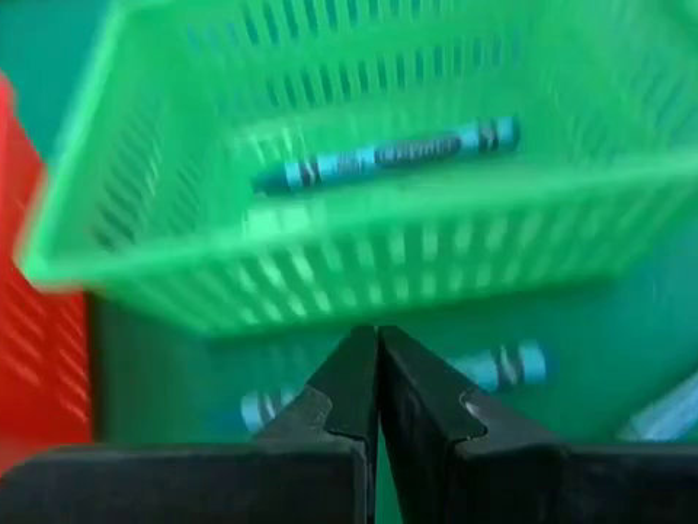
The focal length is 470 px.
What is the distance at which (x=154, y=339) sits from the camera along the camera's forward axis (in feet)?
0.477

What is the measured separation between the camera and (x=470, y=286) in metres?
0.132

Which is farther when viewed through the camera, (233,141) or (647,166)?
(233,141)

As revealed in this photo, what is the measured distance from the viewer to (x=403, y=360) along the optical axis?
0.085 m

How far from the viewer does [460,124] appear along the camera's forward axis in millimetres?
180

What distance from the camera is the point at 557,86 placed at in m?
0.168

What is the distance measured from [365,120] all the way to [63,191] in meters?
0.117

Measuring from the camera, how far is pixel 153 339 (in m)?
0.146

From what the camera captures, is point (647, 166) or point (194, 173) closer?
point (647, 166)

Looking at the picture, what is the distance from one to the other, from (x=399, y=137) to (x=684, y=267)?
10.1 cm

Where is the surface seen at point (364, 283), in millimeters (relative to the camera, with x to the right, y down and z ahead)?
(4, 5, 122)

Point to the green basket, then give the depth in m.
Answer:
[342, 277], 0.118 m

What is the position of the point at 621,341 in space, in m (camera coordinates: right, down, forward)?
(0.070, 0.020, 0.122)

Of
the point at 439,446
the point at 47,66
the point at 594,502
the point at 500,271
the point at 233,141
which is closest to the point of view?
the point at 594,502

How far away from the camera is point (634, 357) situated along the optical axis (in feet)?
0.393

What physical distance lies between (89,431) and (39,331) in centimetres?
3.2

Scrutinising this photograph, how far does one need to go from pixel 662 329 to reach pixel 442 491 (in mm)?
92

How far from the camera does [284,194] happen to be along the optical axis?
17.3 centimetres
